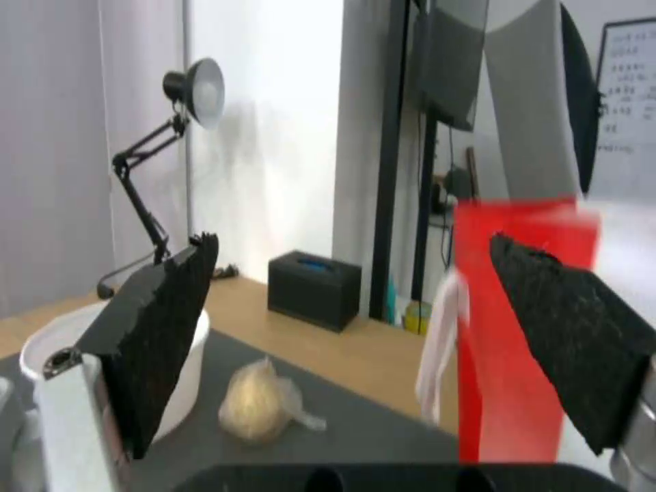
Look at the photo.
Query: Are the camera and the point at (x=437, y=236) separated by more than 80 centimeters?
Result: Yes
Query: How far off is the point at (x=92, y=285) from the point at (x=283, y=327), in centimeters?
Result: 87.6 centimeters
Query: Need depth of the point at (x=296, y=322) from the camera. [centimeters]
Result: 79.3 centimeters
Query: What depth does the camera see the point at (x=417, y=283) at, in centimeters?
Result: 149.4 centimeters
